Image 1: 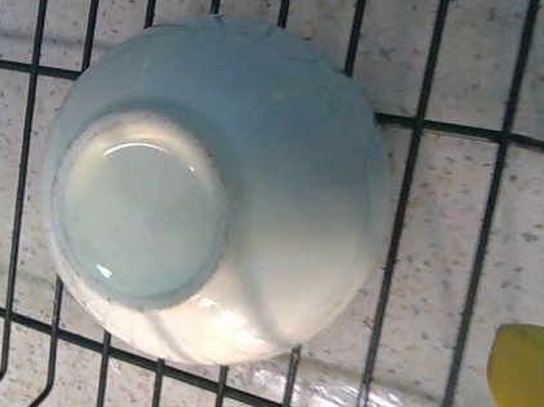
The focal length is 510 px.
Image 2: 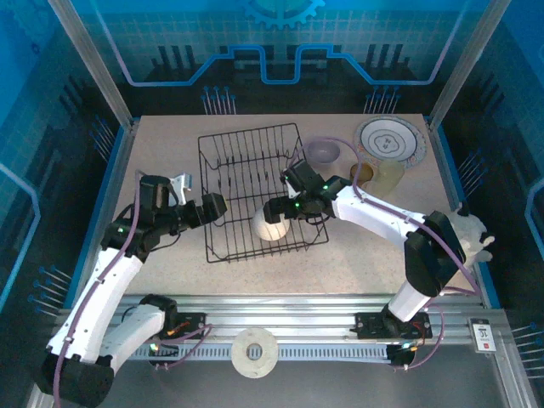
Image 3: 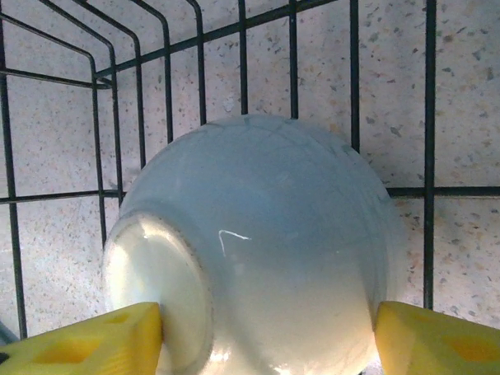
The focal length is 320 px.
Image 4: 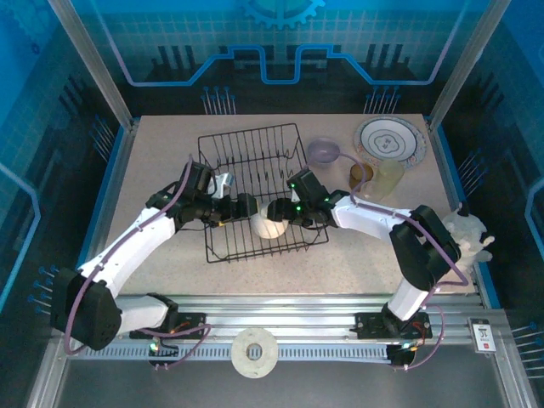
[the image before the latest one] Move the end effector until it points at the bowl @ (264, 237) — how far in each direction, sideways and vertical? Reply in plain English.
I'd say 0.002 meters to the left and 0.028 meters up.
